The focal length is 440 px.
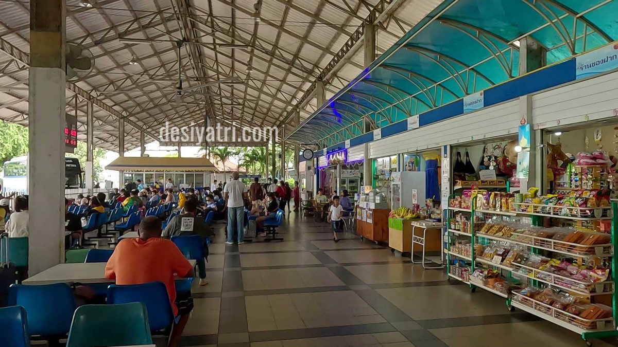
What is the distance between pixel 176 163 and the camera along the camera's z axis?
24594 mm

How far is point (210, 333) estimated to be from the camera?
3.99 metres

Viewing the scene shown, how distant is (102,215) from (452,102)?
23.9 ft

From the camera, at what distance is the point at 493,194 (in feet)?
17.3

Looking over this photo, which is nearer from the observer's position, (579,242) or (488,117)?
(579,242)

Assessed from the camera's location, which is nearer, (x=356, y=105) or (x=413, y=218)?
(x=413, y=218)

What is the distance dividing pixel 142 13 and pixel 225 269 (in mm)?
11080

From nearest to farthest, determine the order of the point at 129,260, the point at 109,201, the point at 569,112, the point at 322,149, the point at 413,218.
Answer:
1. the point at 129,260
2. the point at 569,112
3. the point at 413,218
4. the point at 109,201
5. the point at 322,149

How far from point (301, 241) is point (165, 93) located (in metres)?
17.9

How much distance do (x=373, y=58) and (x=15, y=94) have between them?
16.2 meters

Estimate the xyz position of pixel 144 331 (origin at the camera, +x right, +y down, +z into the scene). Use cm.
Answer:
(-82, 79, 219)

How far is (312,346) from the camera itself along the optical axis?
3.68m

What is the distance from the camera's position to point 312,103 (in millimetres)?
20703

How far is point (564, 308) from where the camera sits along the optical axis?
155 inches

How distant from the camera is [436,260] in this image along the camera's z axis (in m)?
7.34

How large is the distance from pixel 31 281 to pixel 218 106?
27801 mm

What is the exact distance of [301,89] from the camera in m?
18.7

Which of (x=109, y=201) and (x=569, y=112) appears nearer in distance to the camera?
(x=569, y=112)

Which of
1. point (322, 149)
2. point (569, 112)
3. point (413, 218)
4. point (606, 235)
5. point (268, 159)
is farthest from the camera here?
point (268, 159)

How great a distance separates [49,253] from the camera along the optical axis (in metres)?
4.61

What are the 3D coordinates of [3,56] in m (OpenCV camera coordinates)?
(-10.16, -3.91, 14.59)

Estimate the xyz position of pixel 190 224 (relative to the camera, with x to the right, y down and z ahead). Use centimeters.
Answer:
(-162, 70, 602)

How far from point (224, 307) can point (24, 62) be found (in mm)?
13565
